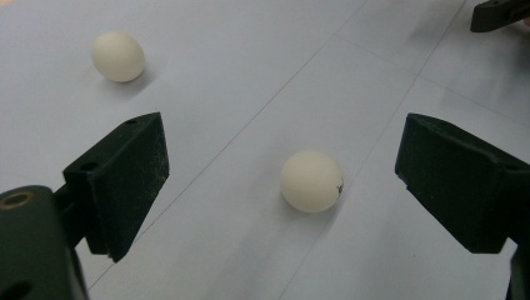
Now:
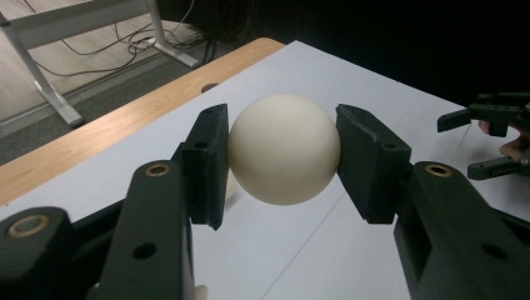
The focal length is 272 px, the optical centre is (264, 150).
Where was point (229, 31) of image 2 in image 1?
out of view
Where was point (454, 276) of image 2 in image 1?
on the gripper
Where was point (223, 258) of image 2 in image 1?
hidden
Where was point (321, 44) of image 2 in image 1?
out of view
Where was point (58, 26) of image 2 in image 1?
out of view
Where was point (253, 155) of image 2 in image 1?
moved
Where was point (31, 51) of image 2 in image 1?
out of view
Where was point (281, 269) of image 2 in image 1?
[206, 162]
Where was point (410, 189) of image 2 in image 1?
on the gripper
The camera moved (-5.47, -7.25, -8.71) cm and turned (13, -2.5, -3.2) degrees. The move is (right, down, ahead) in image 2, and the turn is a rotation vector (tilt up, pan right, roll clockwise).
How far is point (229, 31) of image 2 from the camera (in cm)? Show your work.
Match in image 1: out of view, so can't triangulate
Depth ≈ 187.9 cm
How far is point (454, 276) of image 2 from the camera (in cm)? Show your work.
Match in image 1: it moves with the camera, so can't triangulate
Depth ≈ 5.3 cm
